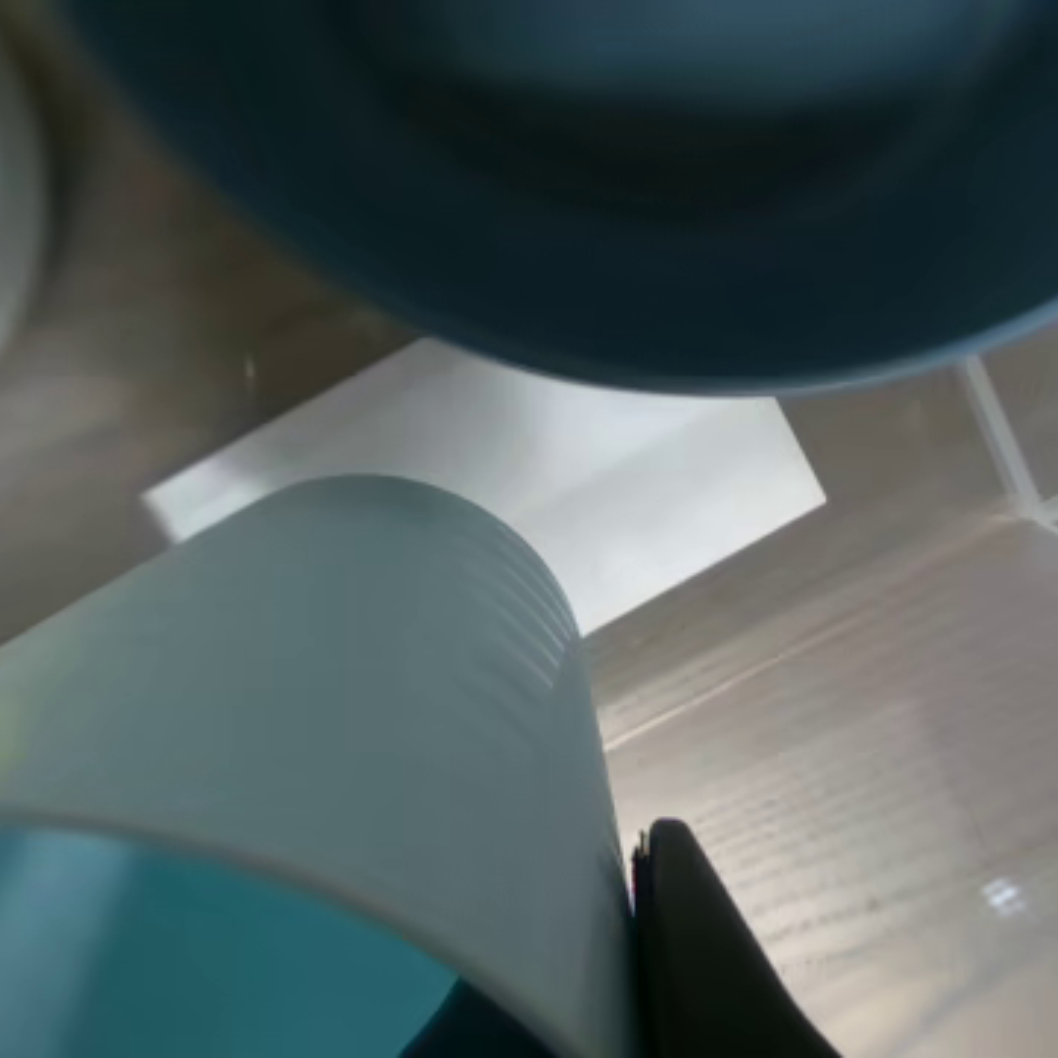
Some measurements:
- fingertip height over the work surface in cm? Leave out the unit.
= 11.5
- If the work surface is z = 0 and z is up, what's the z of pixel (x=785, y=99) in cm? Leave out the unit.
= 3.3
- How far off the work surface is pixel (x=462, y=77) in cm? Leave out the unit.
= 3.3
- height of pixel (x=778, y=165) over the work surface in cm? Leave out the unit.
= 3.5
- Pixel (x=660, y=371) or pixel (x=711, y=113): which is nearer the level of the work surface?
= pixel (x=711, y=113)
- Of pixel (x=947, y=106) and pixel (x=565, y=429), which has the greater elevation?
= pixel (x=947, y=106)
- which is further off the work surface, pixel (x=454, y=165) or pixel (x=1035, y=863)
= pixel (x=454, y=165)
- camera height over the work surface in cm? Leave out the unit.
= 20.4
